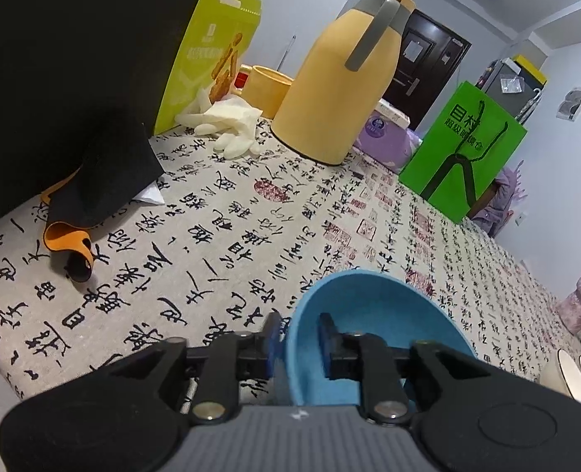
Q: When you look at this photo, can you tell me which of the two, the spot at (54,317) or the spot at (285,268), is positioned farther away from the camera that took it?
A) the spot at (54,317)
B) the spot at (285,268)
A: B
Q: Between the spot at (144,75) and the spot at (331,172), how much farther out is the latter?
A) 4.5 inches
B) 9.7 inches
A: B
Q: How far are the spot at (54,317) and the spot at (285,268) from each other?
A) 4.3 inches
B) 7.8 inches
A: B
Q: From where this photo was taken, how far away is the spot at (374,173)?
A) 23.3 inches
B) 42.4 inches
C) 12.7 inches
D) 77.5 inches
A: A
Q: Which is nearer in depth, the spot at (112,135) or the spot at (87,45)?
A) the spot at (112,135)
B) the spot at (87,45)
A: B
